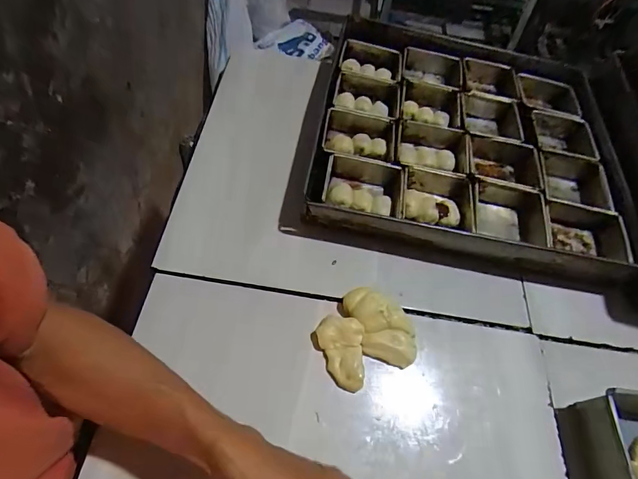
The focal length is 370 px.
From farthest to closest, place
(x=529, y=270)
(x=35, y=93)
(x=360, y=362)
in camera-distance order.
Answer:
(x=35, y=93)
(x=529, y=270)
(x=360, y=362)

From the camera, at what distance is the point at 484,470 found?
17.54 inches

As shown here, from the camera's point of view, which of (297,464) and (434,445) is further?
(434,445)

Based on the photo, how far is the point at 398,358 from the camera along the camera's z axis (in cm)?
43.1

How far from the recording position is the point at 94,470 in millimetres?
337

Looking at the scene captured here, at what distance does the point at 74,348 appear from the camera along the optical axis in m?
0.290

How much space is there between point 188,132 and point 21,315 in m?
1.320

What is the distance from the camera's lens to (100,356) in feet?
0.965

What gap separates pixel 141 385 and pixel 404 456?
13.92 inches

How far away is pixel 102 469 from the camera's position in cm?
33.9

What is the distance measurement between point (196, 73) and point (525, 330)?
1423 millimetres

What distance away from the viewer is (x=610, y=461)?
0.402m

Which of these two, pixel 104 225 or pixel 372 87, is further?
pixel 104 225

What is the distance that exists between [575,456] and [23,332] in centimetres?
56.2

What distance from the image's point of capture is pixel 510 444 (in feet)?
1.466

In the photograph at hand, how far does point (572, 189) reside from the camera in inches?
25.45

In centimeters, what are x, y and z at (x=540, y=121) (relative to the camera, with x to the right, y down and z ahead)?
(39.8, -21.2, 70.3)

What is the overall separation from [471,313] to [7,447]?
1.617 feet

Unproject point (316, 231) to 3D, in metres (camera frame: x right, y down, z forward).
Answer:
(-0.005, -0.011, 0.528)

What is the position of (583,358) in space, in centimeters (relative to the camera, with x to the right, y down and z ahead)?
(33.6, 15.3, 48.6)

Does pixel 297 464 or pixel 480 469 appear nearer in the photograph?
pixel 297 464

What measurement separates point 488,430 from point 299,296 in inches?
11.21

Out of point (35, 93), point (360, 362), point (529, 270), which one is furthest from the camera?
point (35, 93)
